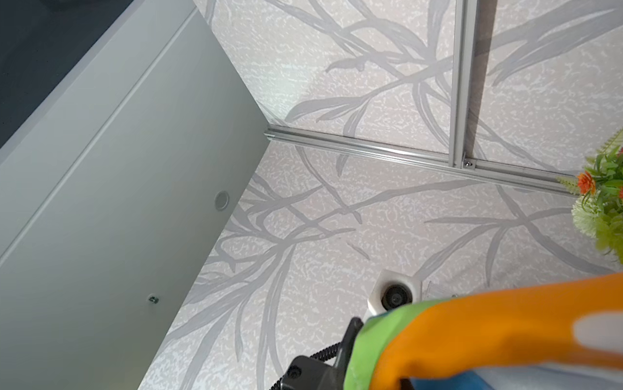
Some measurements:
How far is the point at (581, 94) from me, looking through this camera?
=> The camera is 0.480 m from the point at (581, 94).
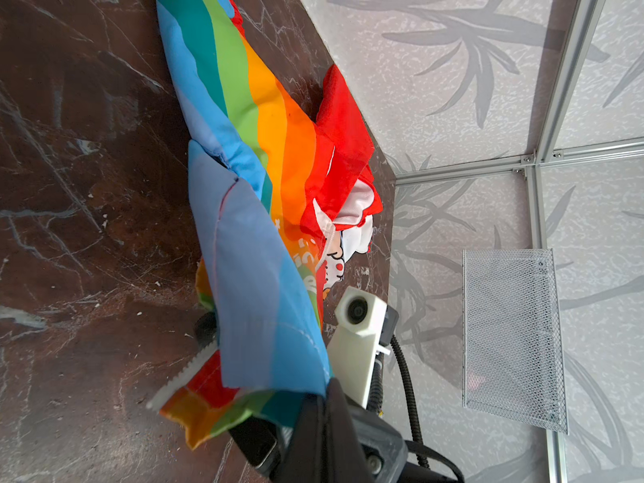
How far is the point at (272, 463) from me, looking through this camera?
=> The camera is 0.179 m from the point at (272, 463).
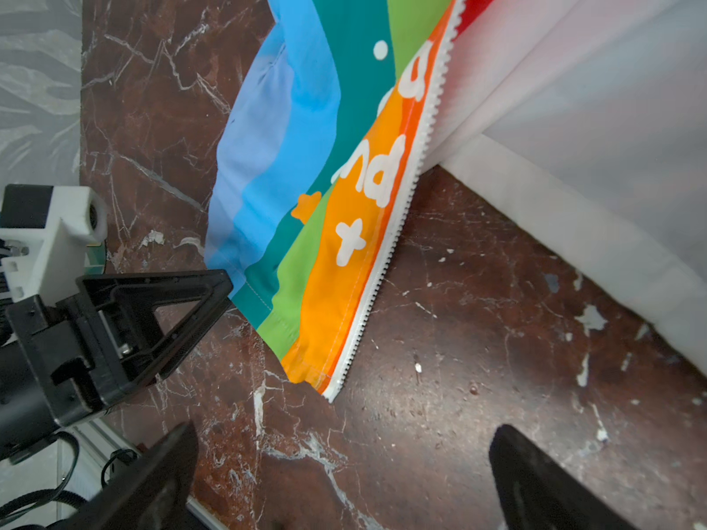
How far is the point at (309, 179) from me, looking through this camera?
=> The camera is 0.193 m from the point at (309, 179).
